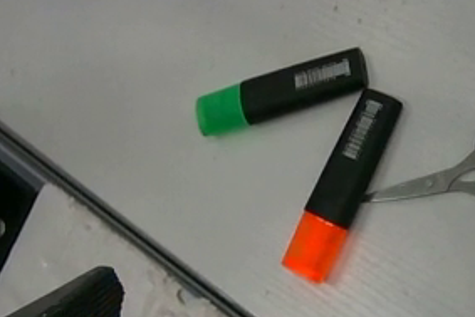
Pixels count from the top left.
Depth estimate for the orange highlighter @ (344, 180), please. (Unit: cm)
34.2 cm
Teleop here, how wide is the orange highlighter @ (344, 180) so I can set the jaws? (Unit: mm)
25 mm
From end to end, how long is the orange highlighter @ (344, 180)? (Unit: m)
0.104 m
